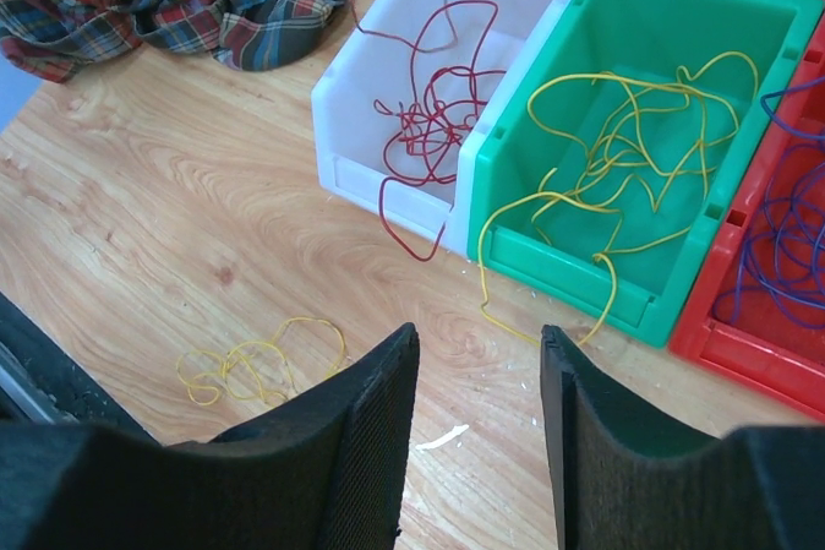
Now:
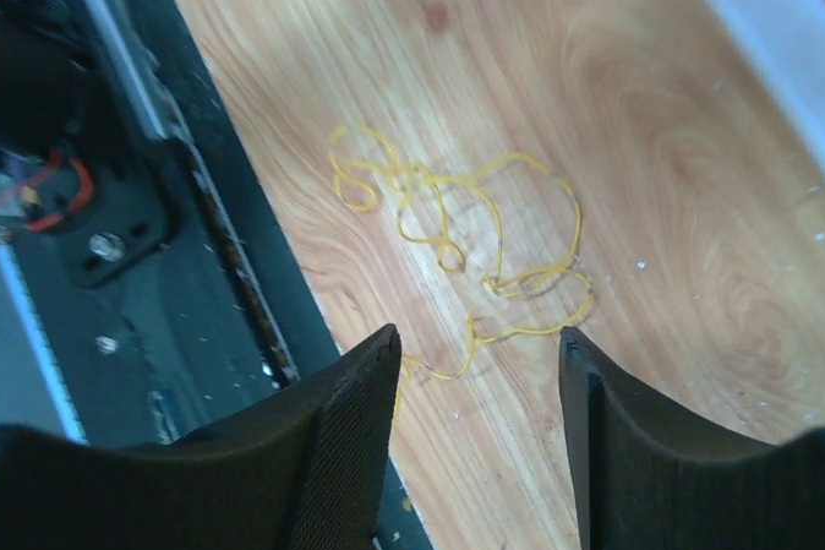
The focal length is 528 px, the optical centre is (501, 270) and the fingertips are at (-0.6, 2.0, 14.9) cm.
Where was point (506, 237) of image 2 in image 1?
[306, 369]
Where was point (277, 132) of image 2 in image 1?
[147, 390]
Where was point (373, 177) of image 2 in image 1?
[212, 378]
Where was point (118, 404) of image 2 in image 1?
out of view
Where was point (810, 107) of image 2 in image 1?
[398, 214]
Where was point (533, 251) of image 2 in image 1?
[323, 368]
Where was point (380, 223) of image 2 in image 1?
[225, 404]
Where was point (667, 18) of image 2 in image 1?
[344, 214]
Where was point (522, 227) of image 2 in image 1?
[311, 357]
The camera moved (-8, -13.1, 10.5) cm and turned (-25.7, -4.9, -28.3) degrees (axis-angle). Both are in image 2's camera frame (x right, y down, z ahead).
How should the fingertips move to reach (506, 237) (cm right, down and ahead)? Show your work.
Same point in image 1: (306, 369)
Lens distortion: small
Without the rotation = (306, 369) rotated by (25.7, 4.9, 28.3) degrees = (381, 40)
Shift in y = 40 - 237 = -197 px
Pixels from centre = 40 - 270 = -230 px
Depth = (focal length * move down - pixels from centre * move ahead) / shift = (528 * (-13.1) - (-230) * 10.5) / (-197) = (-6916.8 - (-2415)) / (-197) = -4501.8 / (-197) = 22.9 cm
Right of the camera = (x - centre x) * depth / focal length = (506 - 501) * 22.9 / 528 = 0.2 cm
Down from the camera = (y - centre y) * depth / focal length = (237 - 270) * 22.9 / 528 = -1.4 cm
From the fingertips = (right, down, depth) - fingertips = (0.2, -1.4, 22.9) - (-0.6, 2.0, 14.9) = (0.8, -3.4, 8.0) cm
Is that point where the fingertips would close? no
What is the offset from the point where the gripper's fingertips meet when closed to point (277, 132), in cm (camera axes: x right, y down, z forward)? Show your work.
Same point in image 1: (147, 390)
Lens distortion: small
Without the rotation = (147, 390) rotated by (25.7, 4.9, 28.3) degrees = (230, -19)
Shift in y = -19 - 132 = -151 px
Pixels from centre = -19 - 270 = -289 px
Depth = (focal length * move down - pixels from centre * move ahead) / shift = (528 * (-13.1) - (-289) * 10.5) / (-151) = (-6916.8 - (-3034.5)) / (-151) = -3882.3 / (-151) = 25.7 cm
Right of the camera: about -11.1 cm
Down from the camera: about -6.7 cm
From the fingertips = (right, down, depth) - fingertips = (-11.1, -6.7, 25.7) - (-0.6, 2.0, 14.9) = (-10.5, -8.7, 10.8) cm
Is that point where the fingertips would close? no
